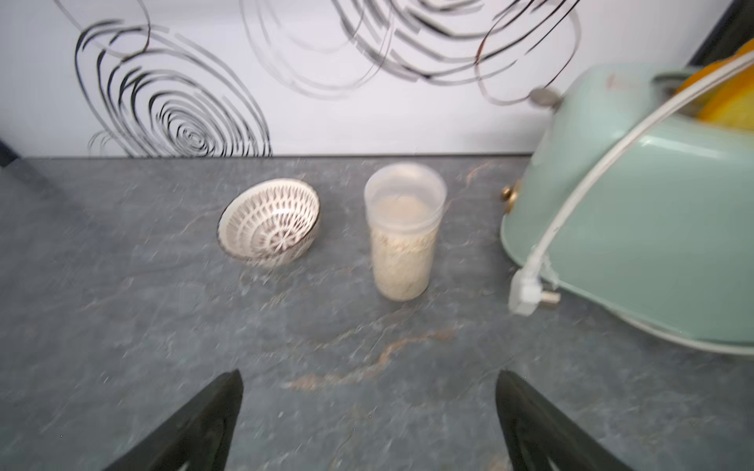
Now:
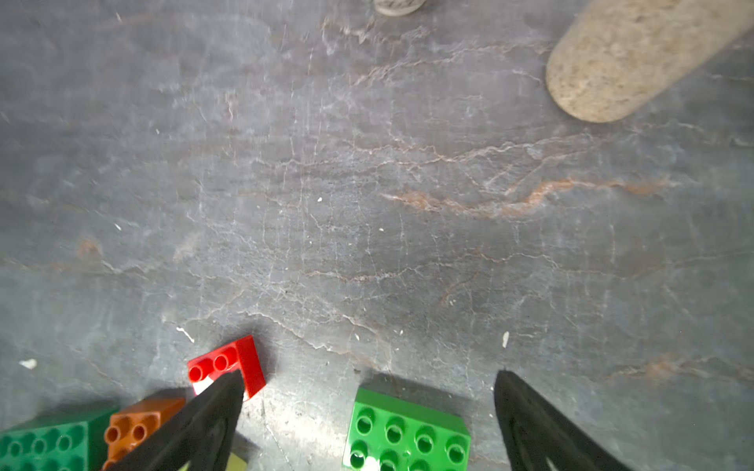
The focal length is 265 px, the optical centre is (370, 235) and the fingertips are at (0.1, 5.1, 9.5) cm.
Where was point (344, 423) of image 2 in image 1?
out of view
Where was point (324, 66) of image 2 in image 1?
[239, 303]
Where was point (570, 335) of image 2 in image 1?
[429, 463]
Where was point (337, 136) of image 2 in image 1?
[248, 348]
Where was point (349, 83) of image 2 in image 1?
[256, 310]
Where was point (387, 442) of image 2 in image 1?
out of view
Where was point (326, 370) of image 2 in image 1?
out of view
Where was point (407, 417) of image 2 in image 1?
out of view
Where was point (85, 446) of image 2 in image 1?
out of view
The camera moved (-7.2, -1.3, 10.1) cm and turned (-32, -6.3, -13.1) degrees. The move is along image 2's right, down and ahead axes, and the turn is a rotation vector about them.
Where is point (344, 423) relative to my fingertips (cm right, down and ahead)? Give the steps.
Same point in image 1: out of view, so can't triangulate
Depth by eye ≈ 16.2 cm
Right of the camera ≈ -1.6 cm
Down from the camera ≈ 10.8 cm
Offset = (right, down, depth) − fingertips = (-1.6, 10.8, 16.2) − (0.1, 5.1, 9.5) = (-1.7, 5.7, 6.7) cm
Between the fingers? no
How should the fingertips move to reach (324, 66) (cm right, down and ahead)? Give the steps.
Same point in image 1: (239, 303)
Lens distortion: small, but non-square pixels can throw off triangulation
Depth by eye ≈ 19.6 cm
Right of the camera ≈ -3.4 cm
Down from the camera ≈ -11.7 cm
Offset = (right, down, depth) − fingertips = (-3.4, -11.7, 19.6) − (0.1, 5.1, 9.5) = (-3.5, -16.8, 10.1) cm
Between the fingers? no
